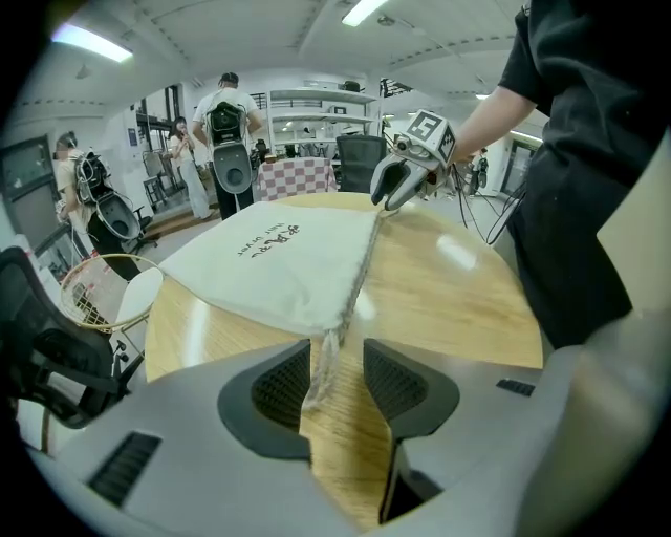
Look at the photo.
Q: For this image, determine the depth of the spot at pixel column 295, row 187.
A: 54.8 in
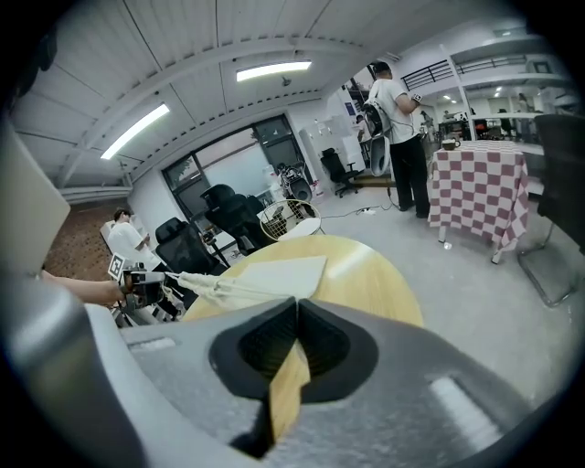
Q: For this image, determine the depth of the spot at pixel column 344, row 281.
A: 10.2 in
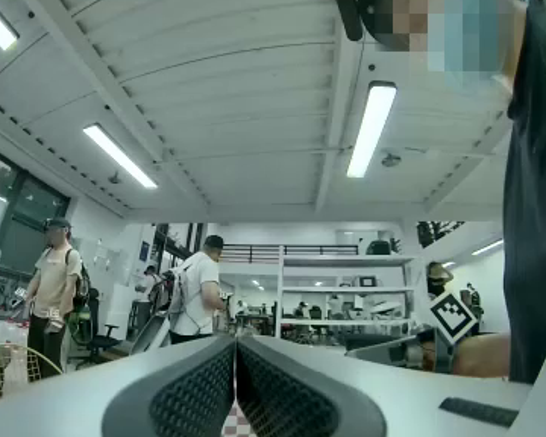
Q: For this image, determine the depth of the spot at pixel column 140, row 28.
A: 53.6 in
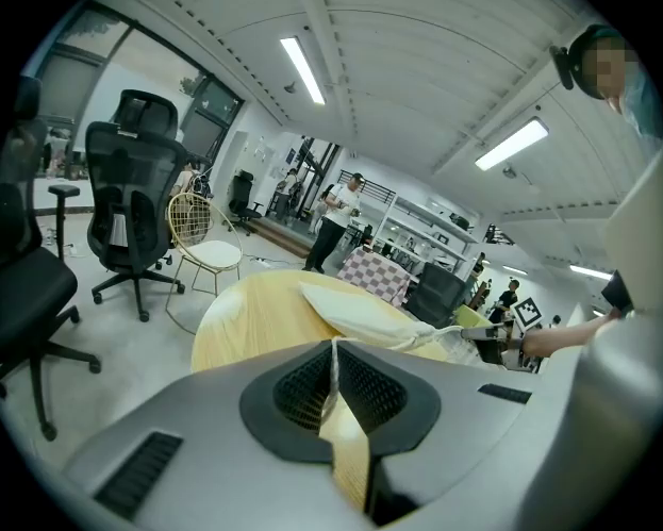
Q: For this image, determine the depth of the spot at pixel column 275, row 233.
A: 147.2 in
